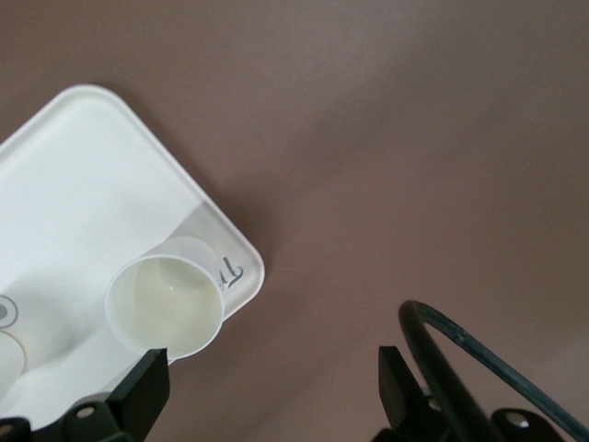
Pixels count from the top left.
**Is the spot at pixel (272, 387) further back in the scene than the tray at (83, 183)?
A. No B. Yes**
B. Yes

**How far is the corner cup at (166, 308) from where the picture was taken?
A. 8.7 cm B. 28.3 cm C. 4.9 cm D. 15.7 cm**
B. 28.3 cm

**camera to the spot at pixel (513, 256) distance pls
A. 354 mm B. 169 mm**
A. 354 mm

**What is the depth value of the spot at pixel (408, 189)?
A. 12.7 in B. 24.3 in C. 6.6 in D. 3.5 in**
A. 12.7 in

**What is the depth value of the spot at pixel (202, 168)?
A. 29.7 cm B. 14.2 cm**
A. 29.7 cm

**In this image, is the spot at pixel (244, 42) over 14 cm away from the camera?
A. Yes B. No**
A. Yes

